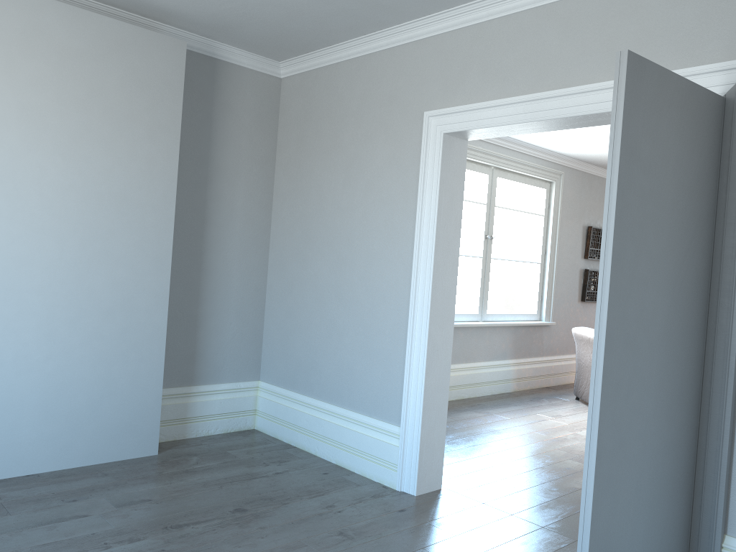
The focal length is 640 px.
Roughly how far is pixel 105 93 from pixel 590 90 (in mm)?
2651

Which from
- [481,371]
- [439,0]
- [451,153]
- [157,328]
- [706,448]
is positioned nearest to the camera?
[706,448]

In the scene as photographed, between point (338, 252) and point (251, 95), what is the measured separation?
1.39 meters

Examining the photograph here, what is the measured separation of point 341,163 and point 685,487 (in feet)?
9.03

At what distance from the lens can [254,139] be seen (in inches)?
185

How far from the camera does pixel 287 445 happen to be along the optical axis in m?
4.43

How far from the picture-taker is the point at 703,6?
262 cm

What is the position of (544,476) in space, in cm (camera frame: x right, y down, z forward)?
(115, 134, 417)

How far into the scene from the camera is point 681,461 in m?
2.48

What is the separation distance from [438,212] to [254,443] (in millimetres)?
2089

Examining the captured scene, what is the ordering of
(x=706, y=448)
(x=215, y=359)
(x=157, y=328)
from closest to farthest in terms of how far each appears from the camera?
1. (x=706, y=448)
2. (x=157, y=328)
3. (x=215, y=359)

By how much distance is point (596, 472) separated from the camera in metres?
2.12

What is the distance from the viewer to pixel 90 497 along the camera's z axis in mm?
3272

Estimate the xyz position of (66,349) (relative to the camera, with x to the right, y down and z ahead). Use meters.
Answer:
(-1.71, 0.44, 3.61)

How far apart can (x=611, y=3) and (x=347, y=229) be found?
202cm

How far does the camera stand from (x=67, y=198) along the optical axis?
3.57 meters

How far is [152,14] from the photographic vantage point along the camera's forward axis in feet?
12.9

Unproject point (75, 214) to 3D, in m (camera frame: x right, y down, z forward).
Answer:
(-1.65, -0.32, 3.60)

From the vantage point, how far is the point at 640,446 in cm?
228

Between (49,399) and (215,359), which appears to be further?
(215,359)

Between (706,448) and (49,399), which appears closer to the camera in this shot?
(706,448)

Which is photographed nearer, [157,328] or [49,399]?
[49,399]

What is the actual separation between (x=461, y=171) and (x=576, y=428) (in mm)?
2985
